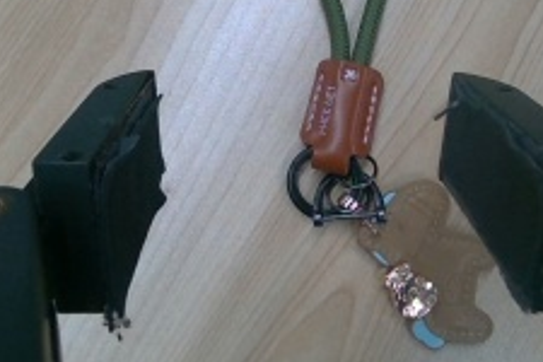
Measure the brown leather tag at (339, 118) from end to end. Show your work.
True size ≈ 4.0 cm
Edge pixels: (328, 172), (352, 64)
Apparent size = √((352 - 328)² + (172 - 64)²) = 111 px
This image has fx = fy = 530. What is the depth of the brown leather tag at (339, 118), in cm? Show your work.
Depth = focal length · true size / apparent size = 530 · 4.0 / 111 = 19.1 cm
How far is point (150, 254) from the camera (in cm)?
19.6
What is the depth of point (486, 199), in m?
0.095
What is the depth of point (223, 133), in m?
0.203
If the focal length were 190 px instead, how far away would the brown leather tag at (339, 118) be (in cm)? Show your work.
Depth = focal length · true size / apparent size = 190 · 4.0 / 111 = 6.8 cm
